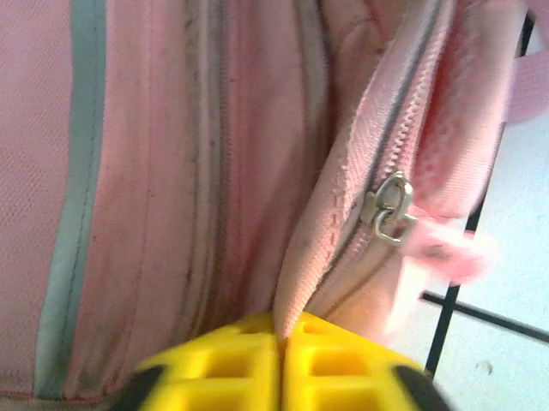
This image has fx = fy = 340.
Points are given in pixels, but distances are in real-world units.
how far the spot at (521,136) from the spot at (126,299) 16.6 centimetres.
Are the camera and the spot at (61,248) separated by more than 6 centimetres? (Y/N) Y.
Distance to the spot at (537,260) exceeds distance to the spot at (126,299) by how much? 2.3 centimetres.
How far is the spot at (140,271) located from the spot at (225,48)? 8.4 centimetres.
How far into the scene is the spot at (132,125), counting from the camera? 11.9 centimetres.
Which is nearest the camera out of the spot at (140,271) and the spot at (521,136)? The spot at (140,271).
What's the z-distance of the spot at (225,48) from the camera? 12.2 centimetres.
